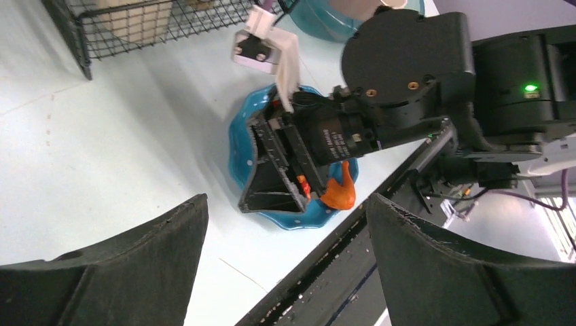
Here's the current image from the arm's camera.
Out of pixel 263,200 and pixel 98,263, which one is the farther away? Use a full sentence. Of pixel 263,200 and pixel 98,263, the camera is farther from pixel 263,200.
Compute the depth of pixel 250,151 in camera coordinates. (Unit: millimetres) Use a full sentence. The distance between the camera and pixel 250,151 comes out to 365 millimetres.
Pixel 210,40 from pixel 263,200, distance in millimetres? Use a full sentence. The estimated distance from pixel 263,200 to pixel 210,40 is 227 millimetres.
